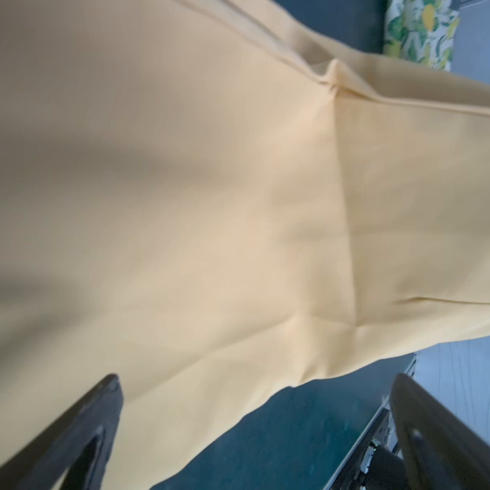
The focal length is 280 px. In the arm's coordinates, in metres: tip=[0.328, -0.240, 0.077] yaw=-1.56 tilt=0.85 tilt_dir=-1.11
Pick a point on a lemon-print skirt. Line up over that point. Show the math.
Lemon-print skirt: at (421, 23)
Spot straight below the gripper: (158, 331)
Error right in the image ≈ 0.259 m
Error up in the image ≈ 0.219 m
Image right, in the arm's axes = (cos(yaw), sin(yaw)) = (cos(-1.56), sin(-1.56)) = (0.011, -1.000)
Image up, in the arm's axes = (-sin(yaw), cos(yaw)) = (1.000, 0.011)
Move = error right * image right + error up * image up = 0.259 * (0.011, -1.000) + 0.219 * (1.000, 0.011) = (0.222, -0.257) m
New position = tip + move = (0.328, -0.240) + (0.222, -0.257) = (0.550, -0.497) m
Distance to move = sqrt(0.222^2 + (-0.257)^2) = 0.340 m
Lined up before moving (within 0.02 m)? 0.340 >= 0.02, so no
